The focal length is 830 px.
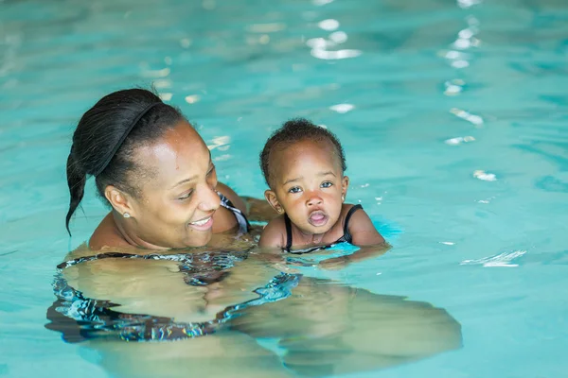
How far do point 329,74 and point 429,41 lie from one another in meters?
1.28

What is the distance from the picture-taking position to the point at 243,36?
29.3 feet

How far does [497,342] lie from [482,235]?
3.53ft

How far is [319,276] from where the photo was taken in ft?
12.4

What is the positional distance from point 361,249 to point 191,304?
1014 mm

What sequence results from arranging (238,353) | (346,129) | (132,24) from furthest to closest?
(132,24), (346,129), (238,353)

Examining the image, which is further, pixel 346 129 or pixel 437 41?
pixel 437 41

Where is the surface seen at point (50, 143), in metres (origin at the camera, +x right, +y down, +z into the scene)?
(-1.71, -0.34, 6.08)

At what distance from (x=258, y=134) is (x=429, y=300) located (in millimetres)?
2723

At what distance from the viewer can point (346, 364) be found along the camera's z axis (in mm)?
3102

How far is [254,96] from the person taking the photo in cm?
689

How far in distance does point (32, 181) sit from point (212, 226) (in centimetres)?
190

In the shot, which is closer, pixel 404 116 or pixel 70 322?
pixel 70 322

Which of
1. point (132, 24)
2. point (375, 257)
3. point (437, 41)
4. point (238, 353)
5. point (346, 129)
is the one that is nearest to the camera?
point (238, 353)

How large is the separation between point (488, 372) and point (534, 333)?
0.36 m

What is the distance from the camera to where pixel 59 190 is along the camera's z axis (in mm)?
5352

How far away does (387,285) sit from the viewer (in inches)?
147

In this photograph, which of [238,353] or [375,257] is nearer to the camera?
[238,353]

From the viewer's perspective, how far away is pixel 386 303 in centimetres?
346

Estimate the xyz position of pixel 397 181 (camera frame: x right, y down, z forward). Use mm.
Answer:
(696, -44, 5109)

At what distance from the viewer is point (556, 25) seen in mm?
8242

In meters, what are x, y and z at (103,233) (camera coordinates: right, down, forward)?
(-0.83, 0.21, 3.81)

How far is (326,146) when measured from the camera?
4.04 metres
